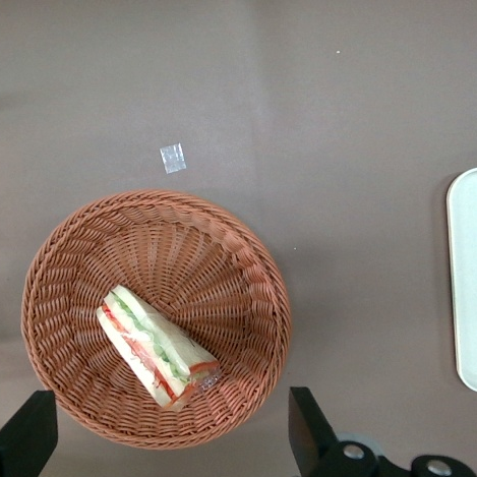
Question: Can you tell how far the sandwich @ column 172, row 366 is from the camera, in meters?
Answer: 0.375 m.

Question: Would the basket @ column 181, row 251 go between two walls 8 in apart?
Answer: No.

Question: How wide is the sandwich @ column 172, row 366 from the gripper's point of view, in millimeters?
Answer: 63 mm.

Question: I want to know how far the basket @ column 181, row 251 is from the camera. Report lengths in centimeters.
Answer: 46.3 cm.

